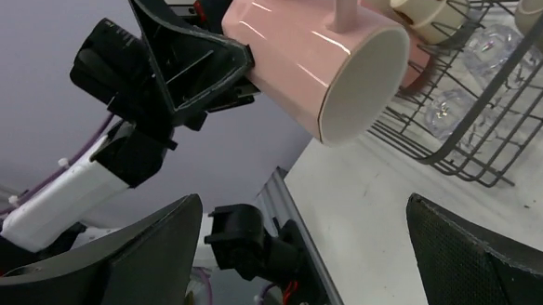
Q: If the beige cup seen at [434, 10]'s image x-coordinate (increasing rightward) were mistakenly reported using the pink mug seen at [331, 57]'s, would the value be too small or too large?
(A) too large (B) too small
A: B
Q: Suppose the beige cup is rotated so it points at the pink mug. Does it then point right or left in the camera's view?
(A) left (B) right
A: A
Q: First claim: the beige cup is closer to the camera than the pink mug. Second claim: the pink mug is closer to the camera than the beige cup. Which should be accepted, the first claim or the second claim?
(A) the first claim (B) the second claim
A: B
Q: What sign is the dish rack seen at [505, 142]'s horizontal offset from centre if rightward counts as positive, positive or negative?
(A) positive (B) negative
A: A
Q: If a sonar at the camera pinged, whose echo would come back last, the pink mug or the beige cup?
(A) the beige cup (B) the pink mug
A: A
